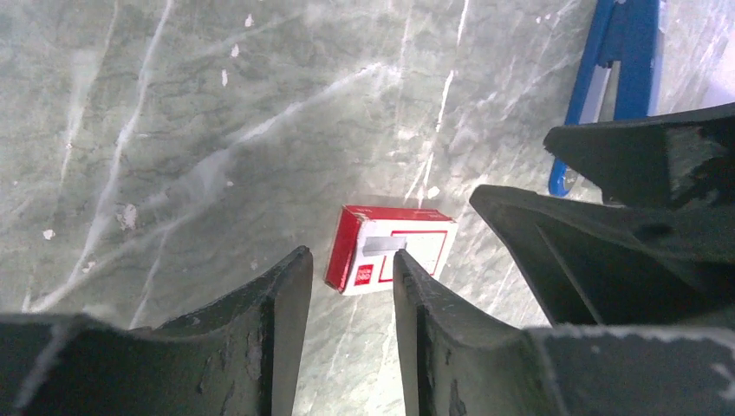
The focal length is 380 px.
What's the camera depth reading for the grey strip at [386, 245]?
173 mm.

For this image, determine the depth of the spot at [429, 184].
204 mm.

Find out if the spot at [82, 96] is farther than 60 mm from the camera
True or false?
True.

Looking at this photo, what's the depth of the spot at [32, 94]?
92 mm.

